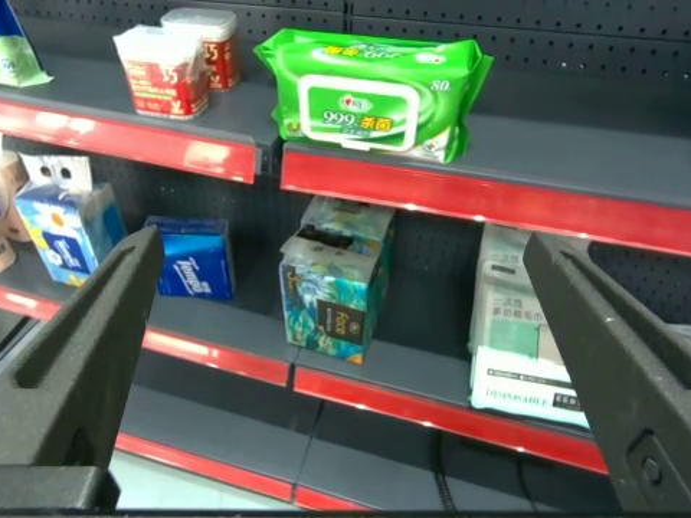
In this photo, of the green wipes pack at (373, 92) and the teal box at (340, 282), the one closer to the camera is the green wipes pack.
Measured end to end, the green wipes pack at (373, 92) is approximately 7.2 inches.
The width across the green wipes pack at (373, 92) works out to 4.1 inches.
